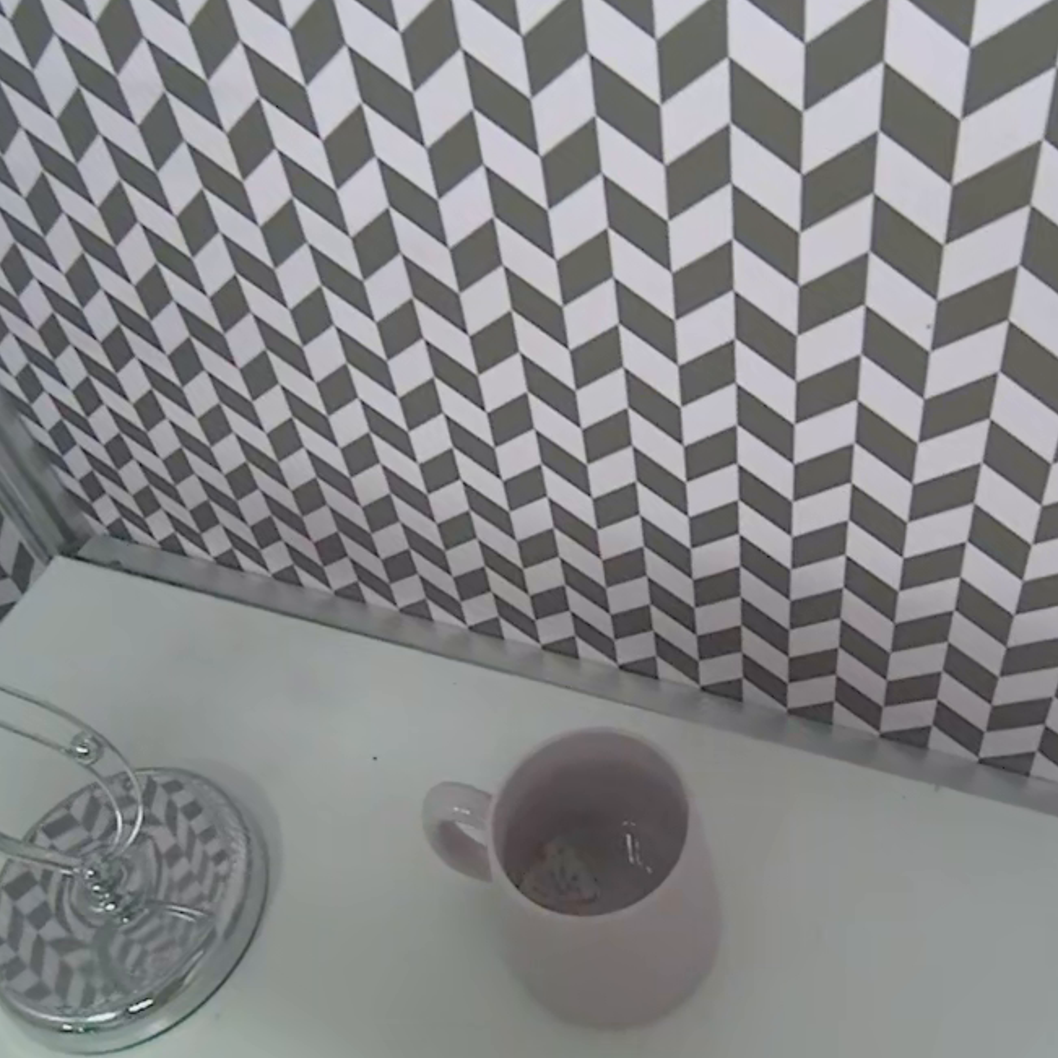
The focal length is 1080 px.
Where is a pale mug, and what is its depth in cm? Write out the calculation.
Pixel: (621, 951)
Edges: (507, 940), (696, 822)
Apparent size = sqrt((696 - 507)^2 + (940 - 822)^2) = 223 px
Actual size ≈ 9.7 cm
Distance = focal length * actual size / apparent size = 1080 * 9.7 / 223 = 47.0 cm
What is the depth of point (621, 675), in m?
0.623
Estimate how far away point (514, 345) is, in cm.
48.7
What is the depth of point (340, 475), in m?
0.609
